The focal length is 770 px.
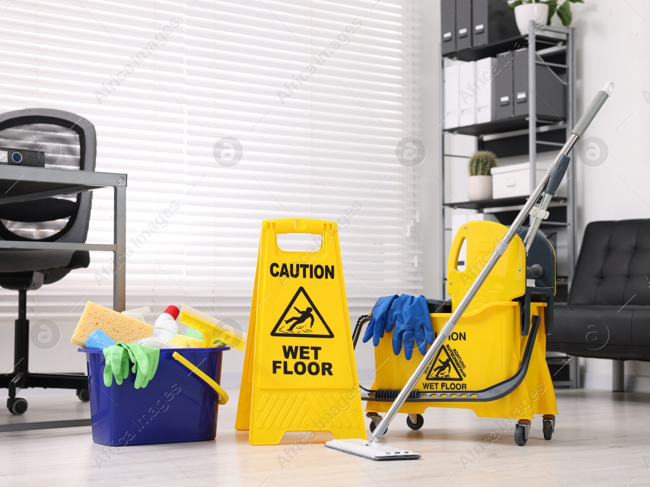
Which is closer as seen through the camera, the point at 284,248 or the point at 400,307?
the point at 400,307

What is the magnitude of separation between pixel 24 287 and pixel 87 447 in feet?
3.13

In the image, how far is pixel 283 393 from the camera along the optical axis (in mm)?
1972

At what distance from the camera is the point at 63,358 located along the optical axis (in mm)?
3332

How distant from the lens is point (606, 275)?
3401mm

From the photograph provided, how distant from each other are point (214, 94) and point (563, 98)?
1698mm

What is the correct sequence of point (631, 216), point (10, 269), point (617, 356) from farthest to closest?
point (631, 216) > point (617, 356) > point (10, 269)

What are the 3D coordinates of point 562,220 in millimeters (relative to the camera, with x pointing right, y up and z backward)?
(1170, 115, -3789)

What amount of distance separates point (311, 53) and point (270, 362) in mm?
2502

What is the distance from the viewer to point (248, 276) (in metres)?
3.81

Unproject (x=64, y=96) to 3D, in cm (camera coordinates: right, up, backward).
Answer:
(-116, 65, -340)

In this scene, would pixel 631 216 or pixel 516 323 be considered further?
pixel 631 216

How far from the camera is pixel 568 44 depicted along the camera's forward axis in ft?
12.2

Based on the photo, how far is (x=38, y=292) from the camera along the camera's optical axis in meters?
3.27

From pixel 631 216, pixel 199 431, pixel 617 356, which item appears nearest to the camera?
pixel 199 431

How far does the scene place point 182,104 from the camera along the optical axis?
12.1 ft

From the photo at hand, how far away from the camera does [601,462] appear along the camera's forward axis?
1.72m

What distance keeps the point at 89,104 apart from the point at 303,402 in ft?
6.79

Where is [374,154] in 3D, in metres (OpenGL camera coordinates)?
(0.28, 0.50, -4.28)

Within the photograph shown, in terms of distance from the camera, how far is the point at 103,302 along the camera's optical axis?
3.36 metres

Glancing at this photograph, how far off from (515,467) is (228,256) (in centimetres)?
230

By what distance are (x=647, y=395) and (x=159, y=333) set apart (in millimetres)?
2195

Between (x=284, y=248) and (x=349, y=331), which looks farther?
(x=284, y=248)
